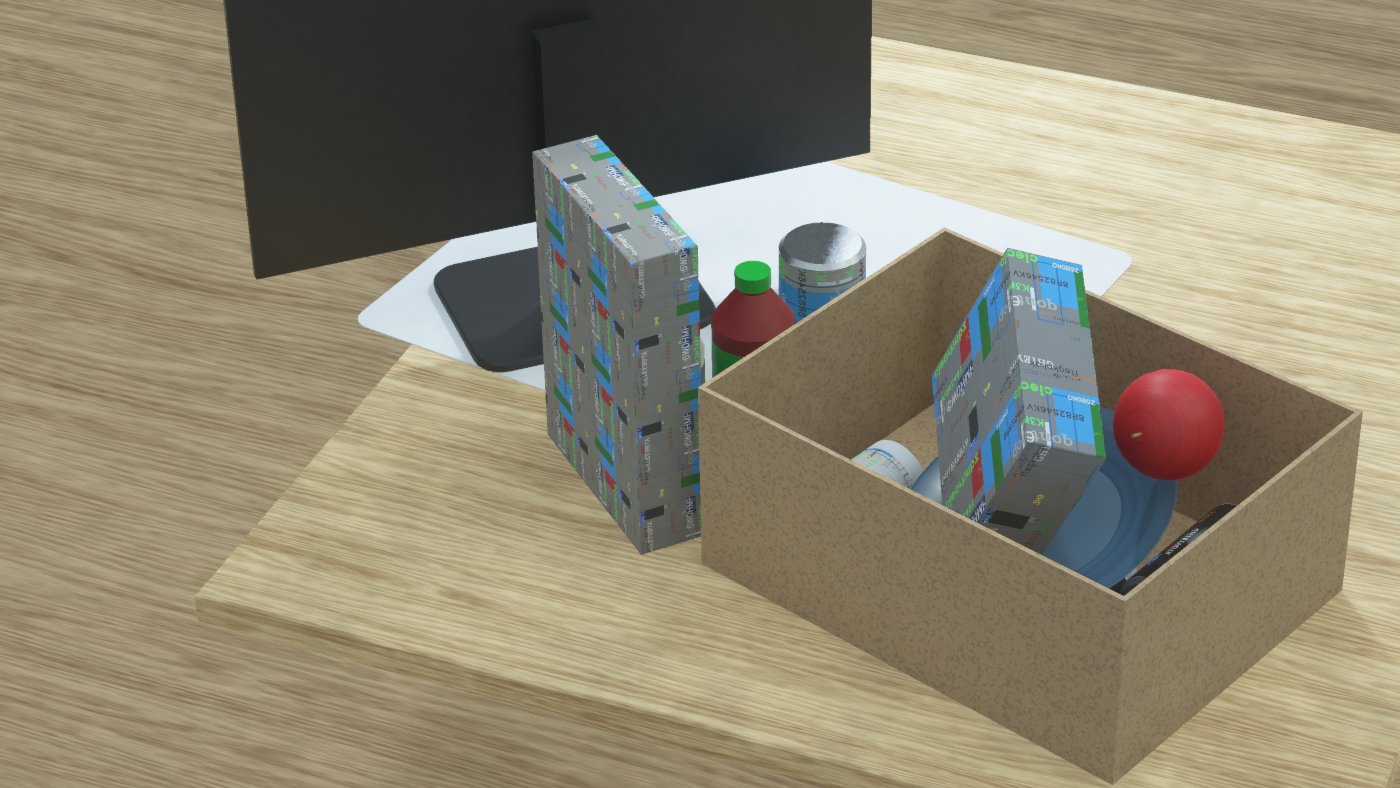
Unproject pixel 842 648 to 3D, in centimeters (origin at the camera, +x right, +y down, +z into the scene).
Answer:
(10.9, 19.4, 258.6)

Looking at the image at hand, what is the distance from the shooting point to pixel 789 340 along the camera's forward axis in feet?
8.658

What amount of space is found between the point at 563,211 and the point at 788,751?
46.2 cm

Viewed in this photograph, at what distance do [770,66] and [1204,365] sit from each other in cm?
51.5

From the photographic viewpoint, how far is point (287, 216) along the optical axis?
282.9 cm

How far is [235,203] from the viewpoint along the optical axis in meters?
4.838

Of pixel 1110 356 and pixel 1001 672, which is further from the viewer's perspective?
pixel 1110 356

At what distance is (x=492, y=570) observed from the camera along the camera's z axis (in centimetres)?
267.3

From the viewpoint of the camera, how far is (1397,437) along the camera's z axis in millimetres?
2797

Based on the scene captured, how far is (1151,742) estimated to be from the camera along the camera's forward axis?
2474 mm

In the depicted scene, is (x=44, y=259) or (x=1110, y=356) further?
(x=44, y=259)

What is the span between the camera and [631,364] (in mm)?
2585

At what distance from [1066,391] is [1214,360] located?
0.179 metres

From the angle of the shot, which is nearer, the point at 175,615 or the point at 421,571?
the point at 421,571

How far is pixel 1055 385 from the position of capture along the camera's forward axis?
248.6 centimetres

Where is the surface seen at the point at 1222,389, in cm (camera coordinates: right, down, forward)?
(40.4, -0.3, 261.7)

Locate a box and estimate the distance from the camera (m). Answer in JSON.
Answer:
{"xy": [1020, 402], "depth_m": 2.470}

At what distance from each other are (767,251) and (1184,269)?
372 mm
